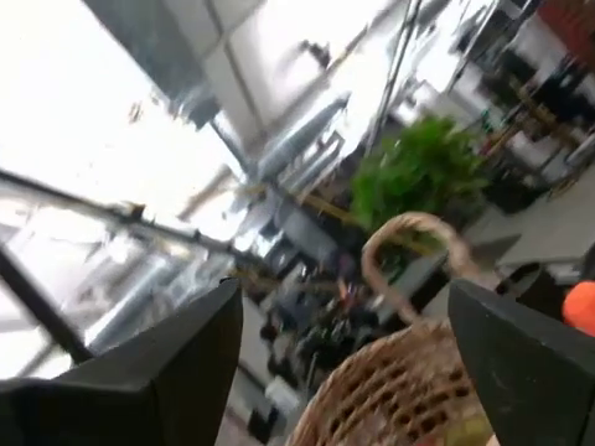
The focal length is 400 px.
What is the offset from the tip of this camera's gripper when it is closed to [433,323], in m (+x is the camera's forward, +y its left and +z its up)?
(0.274, -0.119, -0.080)

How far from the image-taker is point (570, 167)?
3.89 metres

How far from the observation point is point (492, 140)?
14.133ft

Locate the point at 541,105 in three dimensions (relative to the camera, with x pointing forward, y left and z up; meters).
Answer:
(3.920, -2.482, 1.193)

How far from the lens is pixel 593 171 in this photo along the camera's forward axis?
3608 mm

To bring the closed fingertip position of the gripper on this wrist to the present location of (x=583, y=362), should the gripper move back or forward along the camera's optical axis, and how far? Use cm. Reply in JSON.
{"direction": "back", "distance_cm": 4.9}

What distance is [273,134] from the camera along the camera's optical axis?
4.78 m

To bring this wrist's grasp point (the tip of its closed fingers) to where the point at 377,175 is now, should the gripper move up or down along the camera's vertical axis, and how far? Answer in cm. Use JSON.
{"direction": "up", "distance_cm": 9.3}

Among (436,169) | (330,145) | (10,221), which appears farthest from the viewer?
(330,145)

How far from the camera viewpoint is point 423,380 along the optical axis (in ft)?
1.45

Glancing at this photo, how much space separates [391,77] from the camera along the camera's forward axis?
4660mm

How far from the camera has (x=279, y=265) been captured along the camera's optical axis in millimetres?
5066

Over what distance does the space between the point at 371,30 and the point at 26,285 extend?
4.68 m

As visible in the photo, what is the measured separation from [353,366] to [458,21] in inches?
195.77

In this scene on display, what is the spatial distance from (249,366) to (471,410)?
17.021 ft

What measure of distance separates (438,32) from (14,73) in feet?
13.40

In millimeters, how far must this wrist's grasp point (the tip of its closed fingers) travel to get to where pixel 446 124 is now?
573

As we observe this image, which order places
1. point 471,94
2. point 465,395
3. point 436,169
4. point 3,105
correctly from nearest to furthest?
point 465,395
point 436,169
point 3,105
point 471,94

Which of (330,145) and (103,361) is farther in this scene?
(330,145)

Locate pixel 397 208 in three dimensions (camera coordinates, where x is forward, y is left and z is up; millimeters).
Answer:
(609, -155, 22)

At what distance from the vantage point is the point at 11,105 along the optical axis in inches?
101.56

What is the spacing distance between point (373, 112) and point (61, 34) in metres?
3.31

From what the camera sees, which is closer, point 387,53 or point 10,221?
point 10,221

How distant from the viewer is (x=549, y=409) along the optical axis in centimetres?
6.6

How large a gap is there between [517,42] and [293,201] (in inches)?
167.71

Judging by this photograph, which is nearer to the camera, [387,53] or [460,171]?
[460,171]

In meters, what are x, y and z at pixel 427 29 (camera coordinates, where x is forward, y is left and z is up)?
(4.449, -1.478, 2.208)
